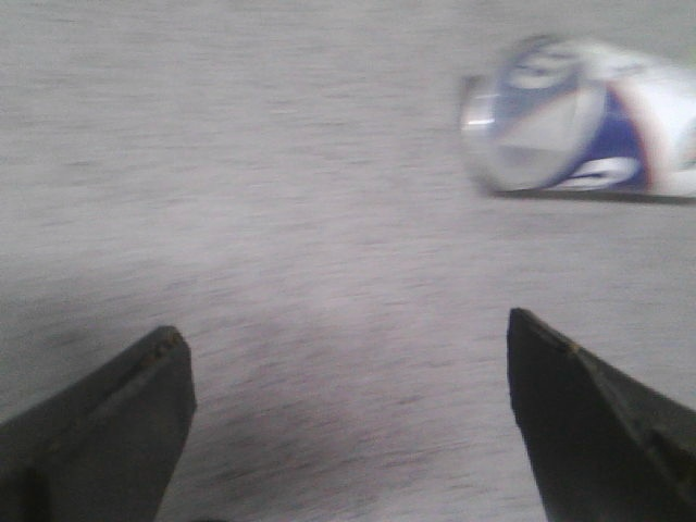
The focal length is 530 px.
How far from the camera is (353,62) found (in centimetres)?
27.1

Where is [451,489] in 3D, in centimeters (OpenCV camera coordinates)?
(4.2, 10.3, 21.8)

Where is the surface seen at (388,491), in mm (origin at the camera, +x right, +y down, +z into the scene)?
(15, 98, 207)

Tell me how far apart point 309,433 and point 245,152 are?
0.383 ft

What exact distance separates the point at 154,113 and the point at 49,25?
5.1 centimetres

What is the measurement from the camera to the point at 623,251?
12.23 inches

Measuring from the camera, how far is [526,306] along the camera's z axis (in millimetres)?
266

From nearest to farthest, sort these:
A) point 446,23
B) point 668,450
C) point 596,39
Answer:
point 668,450 → point 446,23 → point 596,39

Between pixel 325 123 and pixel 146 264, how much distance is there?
0.106m

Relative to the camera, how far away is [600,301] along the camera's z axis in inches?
11.41

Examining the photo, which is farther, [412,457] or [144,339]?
[412,457]

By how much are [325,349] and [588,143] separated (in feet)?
0.486

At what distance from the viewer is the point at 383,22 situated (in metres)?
0.289

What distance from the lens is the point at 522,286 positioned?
270 millimetres

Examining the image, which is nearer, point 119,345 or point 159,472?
point 159,472

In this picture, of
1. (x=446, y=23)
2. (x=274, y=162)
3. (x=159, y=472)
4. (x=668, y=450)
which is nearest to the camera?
(x=668, y=450)

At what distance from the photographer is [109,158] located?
0.203 meters

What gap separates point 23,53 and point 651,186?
28.0 centimetres

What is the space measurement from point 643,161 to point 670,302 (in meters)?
0.112

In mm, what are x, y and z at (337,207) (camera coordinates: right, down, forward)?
(-5, -13, 238)

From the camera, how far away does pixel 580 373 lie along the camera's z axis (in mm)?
85

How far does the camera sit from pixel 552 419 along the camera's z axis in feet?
0.306

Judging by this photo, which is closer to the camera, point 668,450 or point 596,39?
point 668,450
